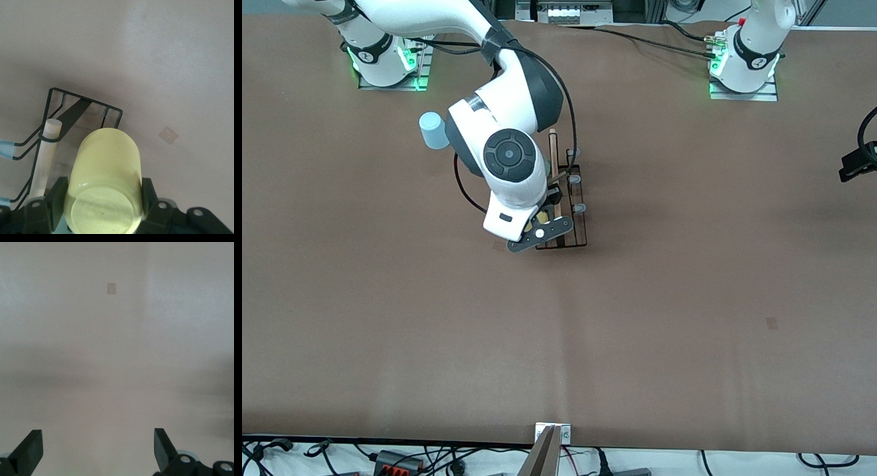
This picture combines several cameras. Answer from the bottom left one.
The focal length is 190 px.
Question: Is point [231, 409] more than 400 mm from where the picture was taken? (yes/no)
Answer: Yes

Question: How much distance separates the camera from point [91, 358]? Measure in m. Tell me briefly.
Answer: The z-distance from the camera to point [91, 358] is 0.558 m.

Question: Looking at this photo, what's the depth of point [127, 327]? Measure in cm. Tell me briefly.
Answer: The camera sees point [127, 327] at a depth of 54.5 cm.

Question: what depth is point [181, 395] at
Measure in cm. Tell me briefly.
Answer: The range from the camera to point [181, 395] is 58.9 cm.

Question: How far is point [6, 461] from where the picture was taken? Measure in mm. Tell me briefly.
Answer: The distance from the camera to point [6, 461] is 103 mm.

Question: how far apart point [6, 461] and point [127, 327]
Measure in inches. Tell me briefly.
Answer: The actual distance between point [6, 461] and point [127, 327] is close to 18.7 in.

